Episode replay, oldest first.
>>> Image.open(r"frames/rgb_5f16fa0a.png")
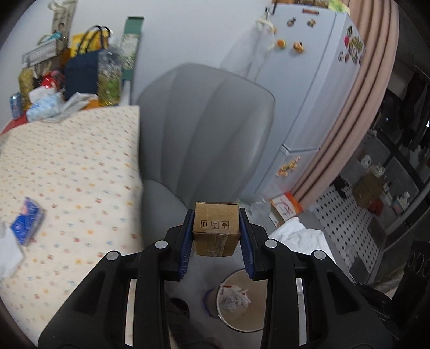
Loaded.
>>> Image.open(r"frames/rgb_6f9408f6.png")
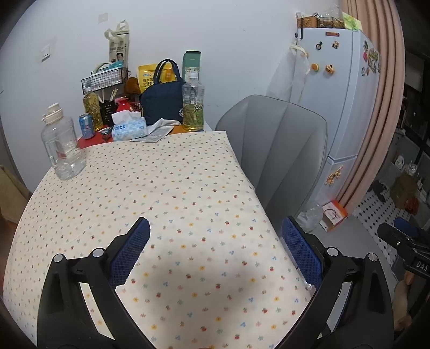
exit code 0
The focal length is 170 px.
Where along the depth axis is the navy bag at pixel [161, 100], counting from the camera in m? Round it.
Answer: 0.62m
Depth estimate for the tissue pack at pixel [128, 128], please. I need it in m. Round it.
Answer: 0.53m
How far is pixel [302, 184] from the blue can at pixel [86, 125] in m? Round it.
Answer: 0.89m
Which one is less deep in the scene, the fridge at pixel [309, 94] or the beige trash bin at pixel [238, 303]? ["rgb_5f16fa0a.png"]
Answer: the beige trash bin
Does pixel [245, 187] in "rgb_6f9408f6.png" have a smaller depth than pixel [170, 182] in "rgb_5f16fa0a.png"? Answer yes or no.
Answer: yes
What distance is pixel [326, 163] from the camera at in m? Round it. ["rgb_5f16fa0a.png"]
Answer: 0.99m
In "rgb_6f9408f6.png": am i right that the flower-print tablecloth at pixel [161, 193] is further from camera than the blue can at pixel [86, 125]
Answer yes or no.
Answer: no
